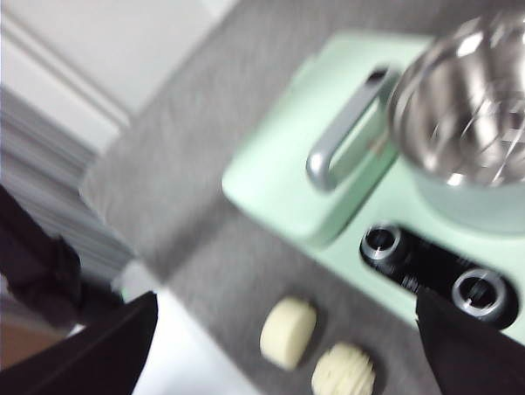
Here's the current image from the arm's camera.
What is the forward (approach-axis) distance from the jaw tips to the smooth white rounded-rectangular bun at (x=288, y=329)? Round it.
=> 21 cm
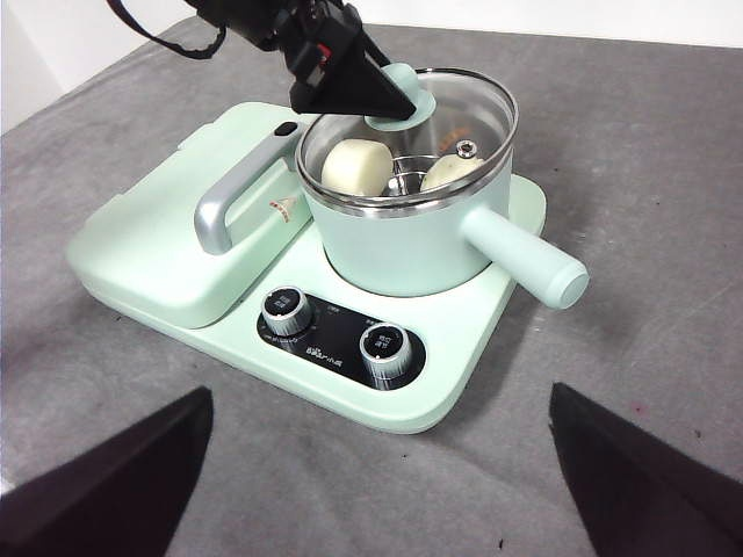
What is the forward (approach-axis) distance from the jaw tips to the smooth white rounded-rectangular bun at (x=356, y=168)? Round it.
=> 29 cm
